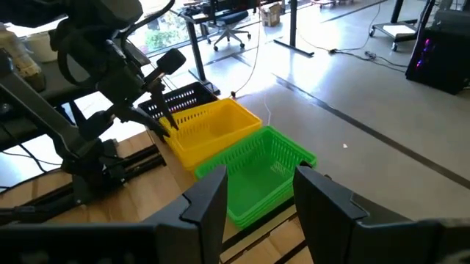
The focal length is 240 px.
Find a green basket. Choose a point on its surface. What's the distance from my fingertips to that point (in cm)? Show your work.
Where the fingertips would meet: pixel (262, 173), depth ≈ 10.9 cm
Green basket: pixel (261, 160), depth ≈ 43.5 cm
Forward = object depth - fingertip depth = 43.5 - 10.9 = 32.6 cm
Right of the fingertips ≈ 3.0 cm
Down from the fingertips ≈ 3.2 cm
Total distance = sqrt(forward^2 + right^2 + down^2) = sqrt(32.6^2 + 3.0^2 + 3.2^2) = 32.9 cm
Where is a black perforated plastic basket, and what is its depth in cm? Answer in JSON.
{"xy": [193, 95], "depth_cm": 59.6}
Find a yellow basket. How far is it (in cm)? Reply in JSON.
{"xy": [216, 123], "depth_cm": 50.6}
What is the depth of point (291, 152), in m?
0.38
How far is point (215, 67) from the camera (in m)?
3.14
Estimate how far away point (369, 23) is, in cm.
379.0
